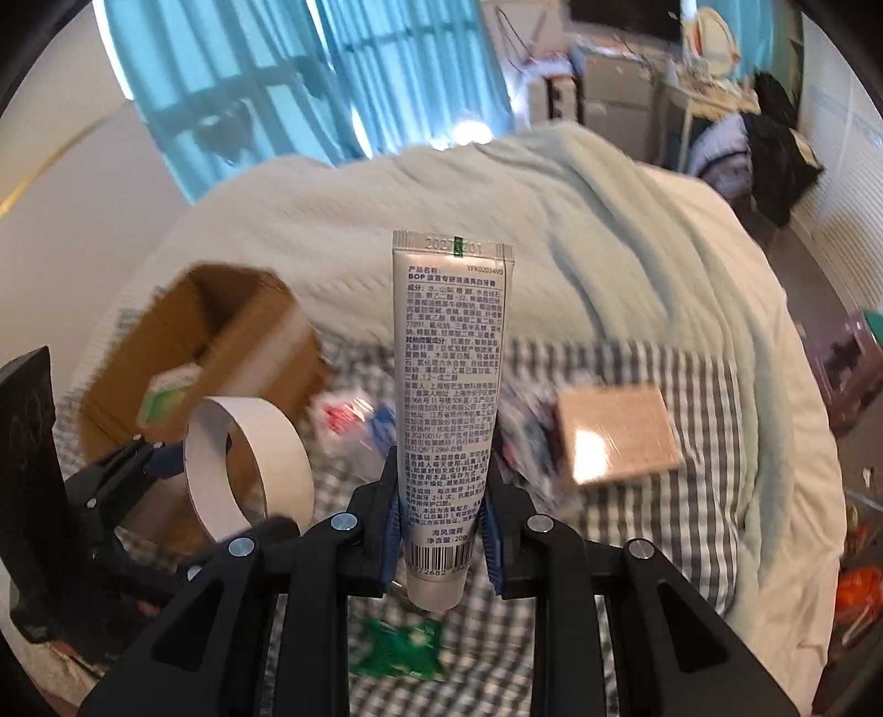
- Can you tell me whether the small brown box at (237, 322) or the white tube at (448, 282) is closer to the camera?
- the white tube
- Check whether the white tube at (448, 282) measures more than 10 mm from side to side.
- yes
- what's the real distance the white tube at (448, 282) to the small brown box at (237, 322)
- 9.6 in
